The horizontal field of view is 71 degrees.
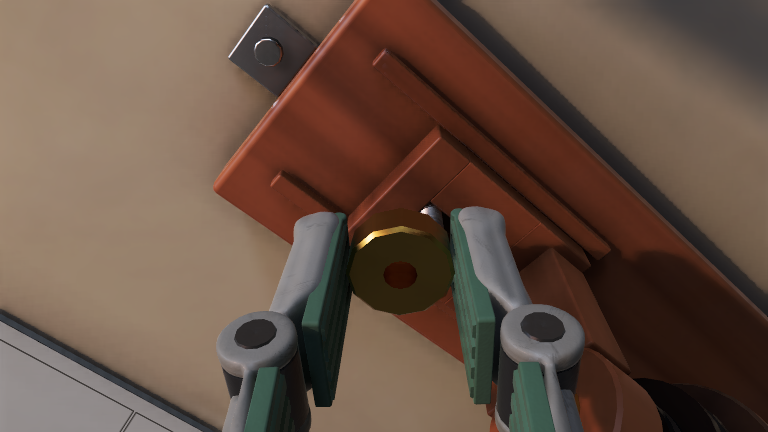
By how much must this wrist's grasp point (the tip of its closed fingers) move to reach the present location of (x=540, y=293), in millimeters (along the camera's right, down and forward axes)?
(47, 9, 43)

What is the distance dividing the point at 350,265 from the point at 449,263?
2.5 centimetres

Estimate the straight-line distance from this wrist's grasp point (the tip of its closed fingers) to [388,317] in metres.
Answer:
0.121

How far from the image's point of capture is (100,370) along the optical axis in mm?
273

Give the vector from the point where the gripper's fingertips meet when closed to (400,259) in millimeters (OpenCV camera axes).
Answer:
(0, -5, 0)

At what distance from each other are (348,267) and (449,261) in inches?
1.01

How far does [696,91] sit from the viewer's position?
19.6 centimetres

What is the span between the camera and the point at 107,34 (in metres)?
0.191

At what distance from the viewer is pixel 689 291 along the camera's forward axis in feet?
0.699

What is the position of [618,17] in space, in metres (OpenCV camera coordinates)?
(0.079, -0.067, 0.184)

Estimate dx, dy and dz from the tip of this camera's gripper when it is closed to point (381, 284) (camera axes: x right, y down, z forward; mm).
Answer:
(-5, 1, 4)

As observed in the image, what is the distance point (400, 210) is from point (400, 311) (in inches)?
1.07

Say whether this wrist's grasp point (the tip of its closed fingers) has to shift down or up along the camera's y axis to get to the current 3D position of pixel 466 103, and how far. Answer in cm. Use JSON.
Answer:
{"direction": "up", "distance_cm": 5.3}

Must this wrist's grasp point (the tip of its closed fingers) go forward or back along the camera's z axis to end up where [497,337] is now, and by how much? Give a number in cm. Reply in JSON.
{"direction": "back", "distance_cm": 2.1}

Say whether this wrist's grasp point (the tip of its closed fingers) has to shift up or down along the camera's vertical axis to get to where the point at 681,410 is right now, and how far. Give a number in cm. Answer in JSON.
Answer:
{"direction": "down", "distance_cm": 3.8}

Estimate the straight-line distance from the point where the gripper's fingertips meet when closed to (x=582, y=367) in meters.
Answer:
0.056

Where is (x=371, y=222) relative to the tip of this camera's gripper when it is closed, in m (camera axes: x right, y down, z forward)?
(-0.007, -0.015, 0.003)

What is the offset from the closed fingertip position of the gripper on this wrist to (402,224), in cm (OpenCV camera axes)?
(0.0, -1.4, -0.3)

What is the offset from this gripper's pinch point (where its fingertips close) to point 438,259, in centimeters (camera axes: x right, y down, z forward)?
(1.0, -0.5, 0.0)

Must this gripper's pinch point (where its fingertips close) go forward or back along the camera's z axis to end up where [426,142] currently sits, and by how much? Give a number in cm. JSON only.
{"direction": "forward", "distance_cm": 4.3}
